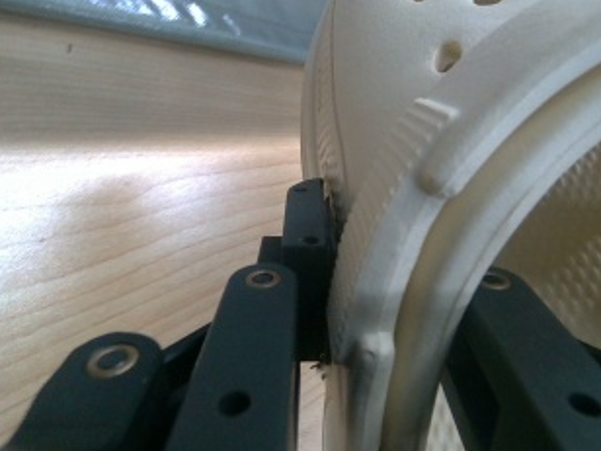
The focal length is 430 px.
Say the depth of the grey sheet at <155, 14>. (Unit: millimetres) 217 mm.
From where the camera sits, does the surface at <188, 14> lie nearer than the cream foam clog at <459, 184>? Nope.
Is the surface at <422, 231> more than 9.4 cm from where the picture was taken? Nope.
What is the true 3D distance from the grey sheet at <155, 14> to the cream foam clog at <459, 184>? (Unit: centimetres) 21.0 cm.
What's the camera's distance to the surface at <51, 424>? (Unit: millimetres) 51 mm.
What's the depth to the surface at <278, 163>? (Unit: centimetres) 24.9 cm.
